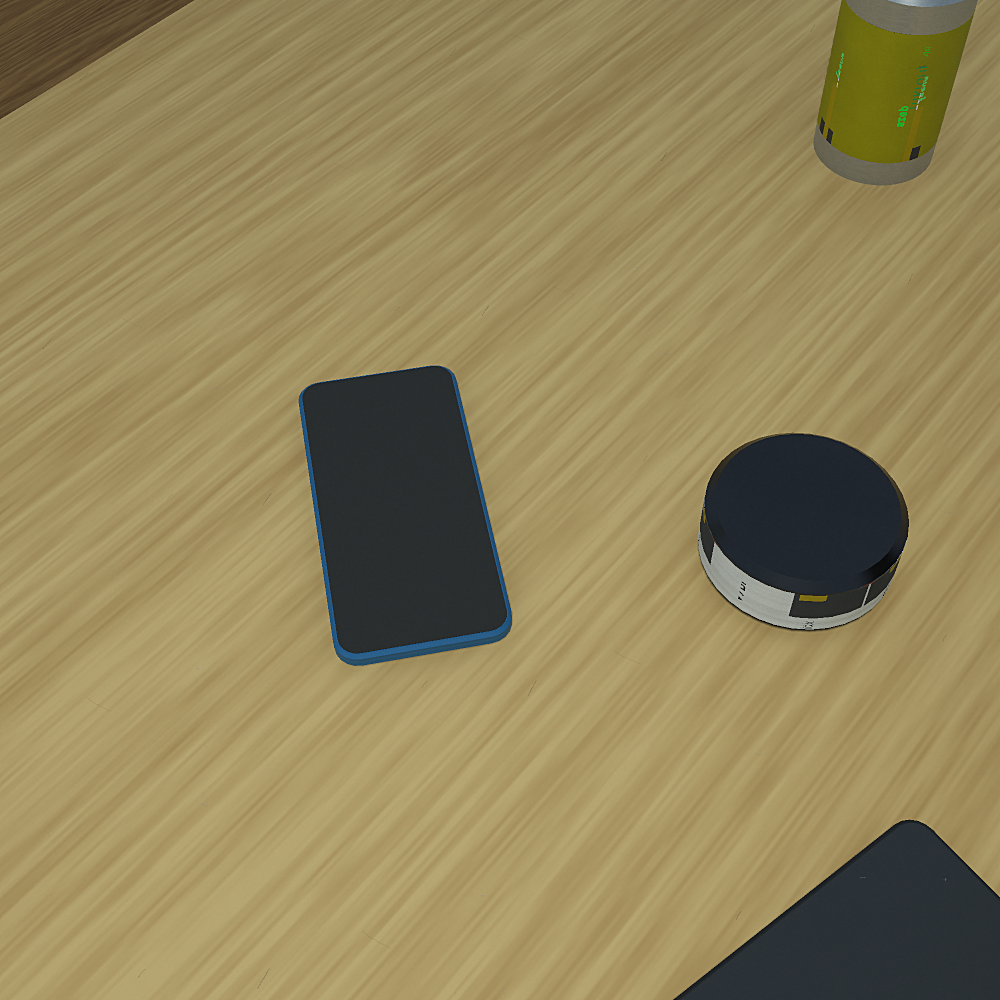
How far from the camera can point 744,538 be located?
58.0 cm

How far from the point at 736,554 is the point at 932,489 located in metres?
0.12

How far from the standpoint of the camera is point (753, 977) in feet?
1.63

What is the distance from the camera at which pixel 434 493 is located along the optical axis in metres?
0.63

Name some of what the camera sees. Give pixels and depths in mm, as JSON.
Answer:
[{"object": "phone", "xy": [401, 517], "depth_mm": 622}]

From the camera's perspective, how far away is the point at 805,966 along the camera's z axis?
49.9 centimetres

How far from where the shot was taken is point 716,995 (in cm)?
49.3

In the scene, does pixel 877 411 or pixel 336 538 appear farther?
pixel 877 411

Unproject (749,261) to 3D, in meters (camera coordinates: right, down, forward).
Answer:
(0.129, -0.123, 0.730)

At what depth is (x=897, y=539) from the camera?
22.80 inches

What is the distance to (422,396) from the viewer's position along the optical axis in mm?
665

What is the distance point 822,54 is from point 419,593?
0.45 m

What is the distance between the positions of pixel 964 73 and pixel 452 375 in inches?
14.98

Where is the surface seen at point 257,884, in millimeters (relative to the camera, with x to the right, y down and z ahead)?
(-91, 144, 528)

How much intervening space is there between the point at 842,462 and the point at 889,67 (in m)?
0.23

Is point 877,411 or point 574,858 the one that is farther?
point 877,411

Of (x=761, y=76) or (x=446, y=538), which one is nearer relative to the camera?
(x=446, y=538)

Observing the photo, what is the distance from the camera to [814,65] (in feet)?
2.72
